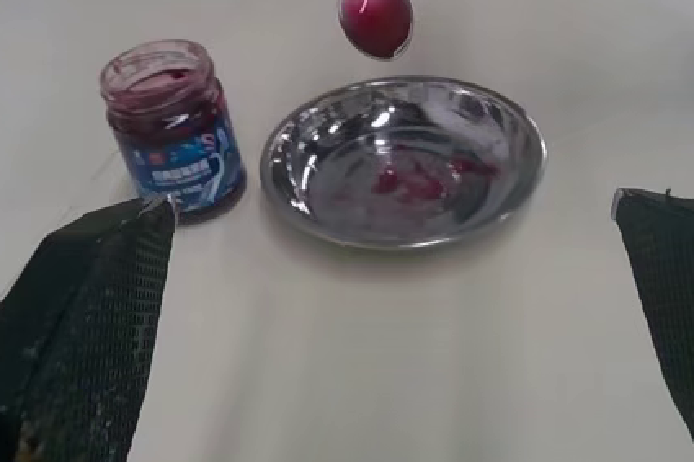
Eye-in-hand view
From the middle of the image, which direction, right or left, should a sideways sweep go so that it meets the jam jar on its way to the border? left
A puck slides from the jam jar horizontally toward the left border of the image. Will it go over the image's central vertical line? no
